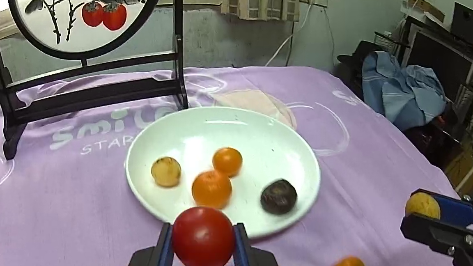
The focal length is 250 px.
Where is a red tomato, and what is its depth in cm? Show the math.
Location: (203, 233)
Endpoints: (172, 239), (234, 239)
Size in pixels = 234 − 172 = 62 px
True size ≈ 2.8 cm
Distance = focal length × true size ÷ size in pixels = 250 × 2.8 ÷ 62 = 11.3 cm
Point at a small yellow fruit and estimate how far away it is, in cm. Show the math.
Location: (166, 170)
Endpoints: (166, 157), (166, 187)
Size in pixels = 187 − 157 = 30 px
True size ≈ 3.7 cm
Distance = focal length × true size ÷ size in pixels = 250 × 3.7 ÷ 30 = 30.8 cm
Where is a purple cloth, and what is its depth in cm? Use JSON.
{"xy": [57, 216], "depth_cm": 27.5}
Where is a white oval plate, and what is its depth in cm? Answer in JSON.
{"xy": [189, 135], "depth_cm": 39.2}
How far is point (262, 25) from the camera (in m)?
0.991
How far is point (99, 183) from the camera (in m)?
0.318
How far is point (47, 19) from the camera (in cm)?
31.9
